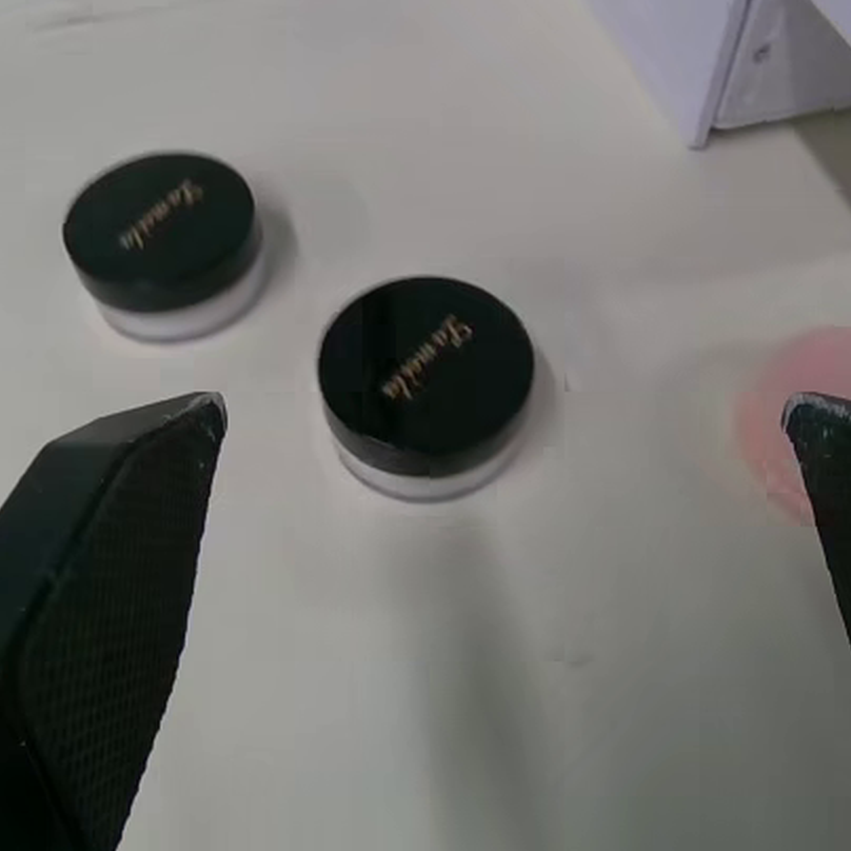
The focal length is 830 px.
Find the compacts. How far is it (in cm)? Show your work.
Pixel: (426, 378)
Edges: (319, 377), (533, 377)
Apparent size = 533 - 319 = 214 px
Actual size ≈ 5.4 cm
Depth = focal length * actual size / apparent size = 830 * 5.4 / 214 = 20.9 cm
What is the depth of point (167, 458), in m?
0.082
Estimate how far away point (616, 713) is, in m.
0.180
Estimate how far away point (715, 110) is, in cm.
27.5
